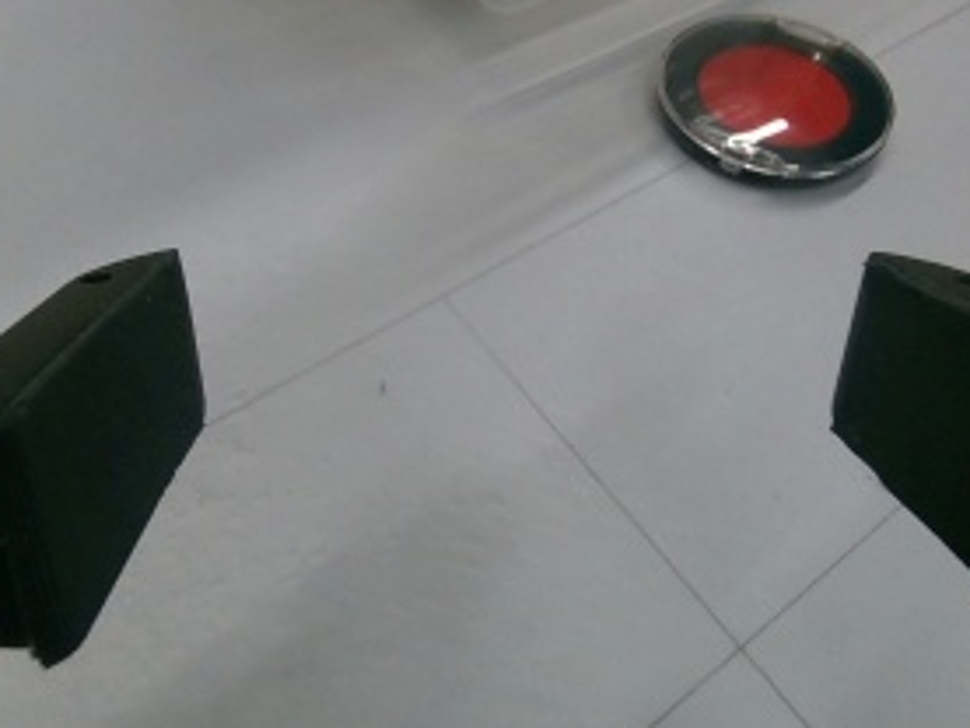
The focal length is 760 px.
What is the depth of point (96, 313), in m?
0.077
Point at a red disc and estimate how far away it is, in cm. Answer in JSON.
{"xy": [765, 85], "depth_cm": 20.4}
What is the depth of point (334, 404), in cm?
15.7
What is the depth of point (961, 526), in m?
0.078
